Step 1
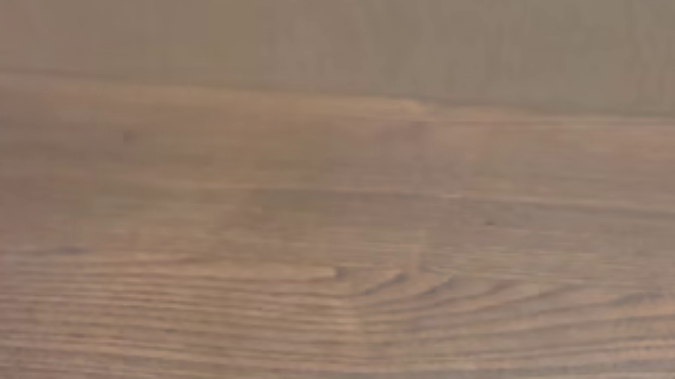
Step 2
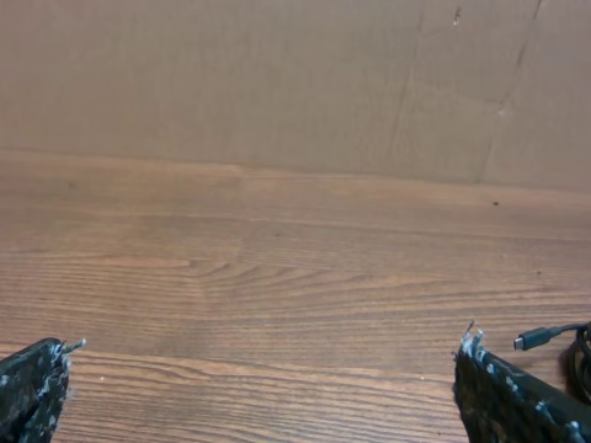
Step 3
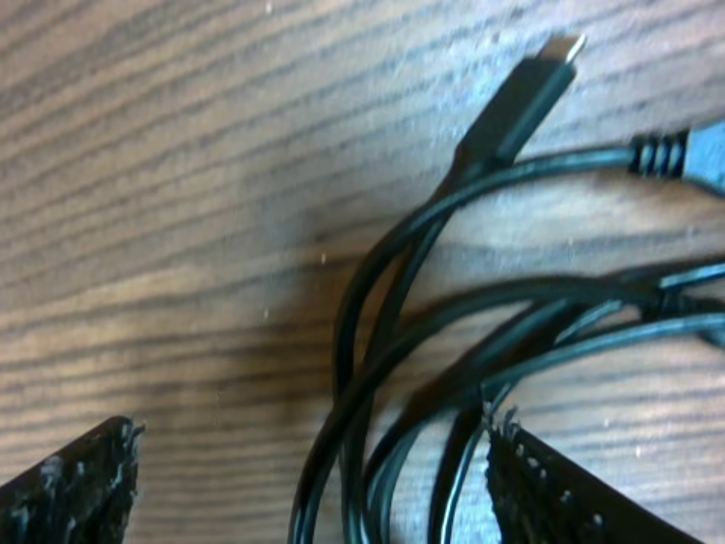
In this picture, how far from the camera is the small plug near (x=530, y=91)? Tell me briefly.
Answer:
The small plug near (x=530, y=91) sits about 0.108 m away.
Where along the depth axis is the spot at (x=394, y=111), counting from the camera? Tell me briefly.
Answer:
0.111 m or so.
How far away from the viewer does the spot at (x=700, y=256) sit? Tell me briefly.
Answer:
Its depth is about 0.111 m.
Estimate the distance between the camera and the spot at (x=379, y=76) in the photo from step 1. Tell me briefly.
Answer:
Roughly 0.622 m from the viewpoint.
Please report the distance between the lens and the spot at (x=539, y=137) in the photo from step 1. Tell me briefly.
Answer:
The depth is 0.549 m.
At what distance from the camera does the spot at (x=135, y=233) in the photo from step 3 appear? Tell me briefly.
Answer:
0.118 m from the camera.
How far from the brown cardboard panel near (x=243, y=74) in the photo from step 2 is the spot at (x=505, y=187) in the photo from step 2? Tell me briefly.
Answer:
Somewhere around 0.429 m.
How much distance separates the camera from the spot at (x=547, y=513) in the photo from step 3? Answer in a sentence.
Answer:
The spot at (x=547, y=513) in the photo from step 3 sits about 0.077 m away.
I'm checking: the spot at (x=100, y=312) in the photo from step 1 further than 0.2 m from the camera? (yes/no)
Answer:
Yes
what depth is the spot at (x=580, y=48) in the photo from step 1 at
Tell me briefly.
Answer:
Close to 0.570 m.
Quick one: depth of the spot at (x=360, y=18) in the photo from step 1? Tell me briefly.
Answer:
Its depth is about 0.601 m.
